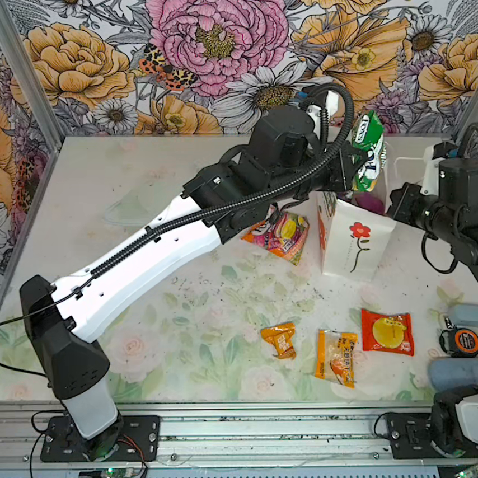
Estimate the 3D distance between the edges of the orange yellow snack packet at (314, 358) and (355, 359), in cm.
7.9
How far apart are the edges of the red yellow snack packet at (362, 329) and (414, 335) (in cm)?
10.5
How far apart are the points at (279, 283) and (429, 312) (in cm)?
32.6
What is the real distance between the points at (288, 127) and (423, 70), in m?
0.79
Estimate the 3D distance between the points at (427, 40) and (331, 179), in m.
0.66
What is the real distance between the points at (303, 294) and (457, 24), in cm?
73.1
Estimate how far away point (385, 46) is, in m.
1.04
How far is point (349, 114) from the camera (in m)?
0.47
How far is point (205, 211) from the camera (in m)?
0.47
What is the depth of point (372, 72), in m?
1.10
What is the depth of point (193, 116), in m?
1.21
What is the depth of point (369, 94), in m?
1.17
